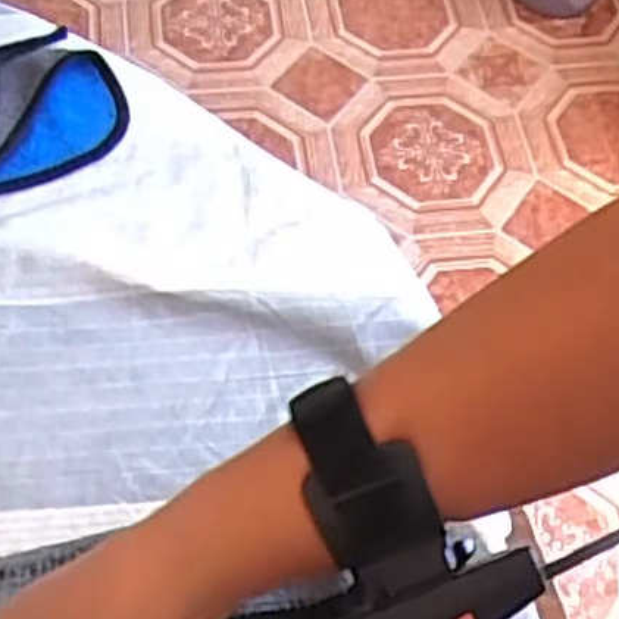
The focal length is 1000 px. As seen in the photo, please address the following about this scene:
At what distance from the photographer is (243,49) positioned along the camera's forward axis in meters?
1.78

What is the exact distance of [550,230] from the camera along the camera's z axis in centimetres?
158.4

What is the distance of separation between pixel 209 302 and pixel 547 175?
1206 millimetres

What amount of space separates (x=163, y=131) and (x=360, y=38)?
4.277 ft

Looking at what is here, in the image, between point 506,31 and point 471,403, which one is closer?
point 471,403

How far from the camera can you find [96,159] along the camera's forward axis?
568 millimetres

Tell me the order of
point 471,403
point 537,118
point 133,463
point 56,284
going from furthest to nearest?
point 537,118 → point 56,284 → point 133,463 → point 471,403

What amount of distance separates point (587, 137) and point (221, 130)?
4.005 feet

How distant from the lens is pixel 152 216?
1.792ft

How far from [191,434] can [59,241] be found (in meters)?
0.13

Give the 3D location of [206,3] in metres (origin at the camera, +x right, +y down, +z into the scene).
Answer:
(-0.188, -0.559, 1.860)

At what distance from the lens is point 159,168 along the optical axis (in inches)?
22.35

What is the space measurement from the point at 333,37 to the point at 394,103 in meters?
0.20

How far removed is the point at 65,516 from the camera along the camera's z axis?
445 millimetres

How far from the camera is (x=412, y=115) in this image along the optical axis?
5.549 feet

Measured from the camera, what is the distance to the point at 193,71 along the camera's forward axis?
1748 mm

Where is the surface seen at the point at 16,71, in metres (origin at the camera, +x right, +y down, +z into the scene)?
(-0.171, -0.139, 0.593)

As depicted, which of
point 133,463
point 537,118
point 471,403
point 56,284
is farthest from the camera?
point 537,118

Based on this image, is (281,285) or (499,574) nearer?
(499,574)

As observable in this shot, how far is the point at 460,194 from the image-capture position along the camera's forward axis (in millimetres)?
1588

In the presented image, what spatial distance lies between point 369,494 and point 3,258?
11.46 inches

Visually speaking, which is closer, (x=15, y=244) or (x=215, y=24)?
(x=15, y=244)

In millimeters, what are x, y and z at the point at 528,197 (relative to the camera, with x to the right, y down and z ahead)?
(344, -175, 1580)
